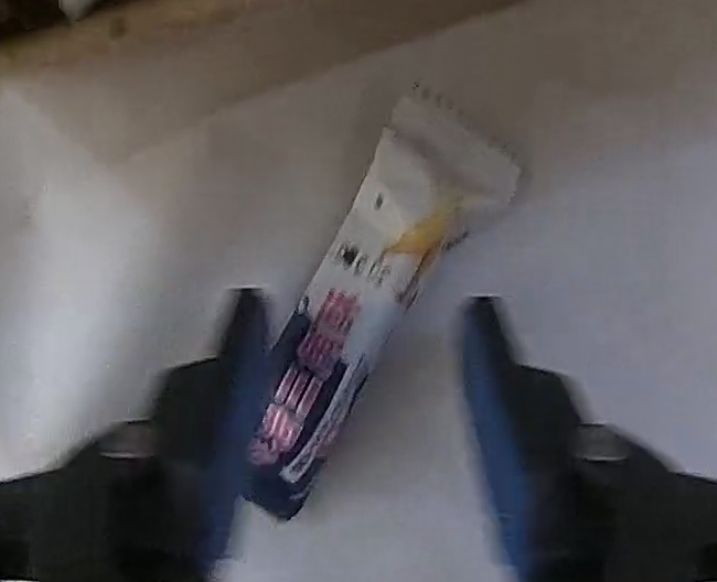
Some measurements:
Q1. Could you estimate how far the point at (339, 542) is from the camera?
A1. 14.8 centimeters

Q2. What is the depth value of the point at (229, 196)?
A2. 14.3 centimeters

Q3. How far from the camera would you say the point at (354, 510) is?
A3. 14.7 centimeters

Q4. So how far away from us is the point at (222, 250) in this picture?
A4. 14.3 centimeters

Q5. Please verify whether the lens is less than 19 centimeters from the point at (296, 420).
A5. yes

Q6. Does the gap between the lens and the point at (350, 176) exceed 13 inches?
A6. no

